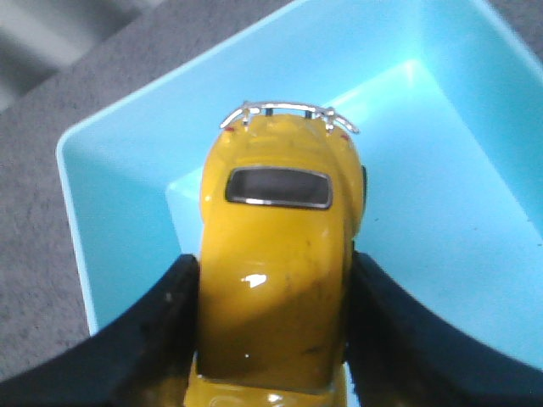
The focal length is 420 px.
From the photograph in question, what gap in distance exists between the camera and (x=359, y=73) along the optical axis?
291mm

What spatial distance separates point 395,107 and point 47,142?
1.014 feet

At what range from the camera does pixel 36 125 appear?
0.40m

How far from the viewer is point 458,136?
273mm

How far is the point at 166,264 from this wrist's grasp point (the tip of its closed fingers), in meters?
0.18

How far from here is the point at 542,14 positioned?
286 millimetres

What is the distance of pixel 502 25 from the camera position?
188mm

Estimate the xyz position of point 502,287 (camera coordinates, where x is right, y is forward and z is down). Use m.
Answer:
(0.132, 0.243, 0.058)

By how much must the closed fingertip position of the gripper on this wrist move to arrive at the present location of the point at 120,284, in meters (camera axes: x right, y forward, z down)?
(-0.083, 0.117, 0.021)

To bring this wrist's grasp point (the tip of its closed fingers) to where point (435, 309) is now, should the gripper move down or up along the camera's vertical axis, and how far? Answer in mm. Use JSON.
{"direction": "down", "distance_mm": 40}

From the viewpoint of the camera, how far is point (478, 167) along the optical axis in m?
0.26

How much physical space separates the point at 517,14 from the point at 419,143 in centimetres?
11.6

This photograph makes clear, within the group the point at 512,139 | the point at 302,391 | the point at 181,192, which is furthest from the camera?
the point at 181,192

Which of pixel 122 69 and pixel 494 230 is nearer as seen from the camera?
pixel 494 230

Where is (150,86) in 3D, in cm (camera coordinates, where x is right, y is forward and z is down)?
(-6.8, 23.6, -5.6)

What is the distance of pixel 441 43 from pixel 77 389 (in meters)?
0.26

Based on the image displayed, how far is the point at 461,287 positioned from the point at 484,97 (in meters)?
0.11

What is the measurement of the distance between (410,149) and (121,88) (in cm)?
25.7

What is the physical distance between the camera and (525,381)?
0.06 m

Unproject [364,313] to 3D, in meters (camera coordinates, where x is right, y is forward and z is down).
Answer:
(0.018, 0.084, 0.025)

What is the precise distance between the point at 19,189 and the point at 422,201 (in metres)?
0.35

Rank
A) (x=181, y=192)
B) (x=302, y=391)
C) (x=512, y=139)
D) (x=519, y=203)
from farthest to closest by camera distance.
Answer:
(x=181, y=192) → (x=519, y=203) → (x=512, y=139) → (x=302, y=391)

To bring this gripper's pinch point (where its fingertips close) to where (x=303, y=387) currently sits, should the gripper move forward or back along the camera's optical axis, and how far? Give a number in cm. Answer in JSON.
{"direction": "back", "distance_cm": 2.5}

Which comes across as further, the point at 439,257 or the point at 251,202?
the point at 439,257

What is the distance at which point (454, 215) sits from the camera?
0.26 metres

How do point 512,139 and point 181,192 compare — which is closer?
point 512,139

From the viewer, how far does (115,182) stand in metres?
0.27
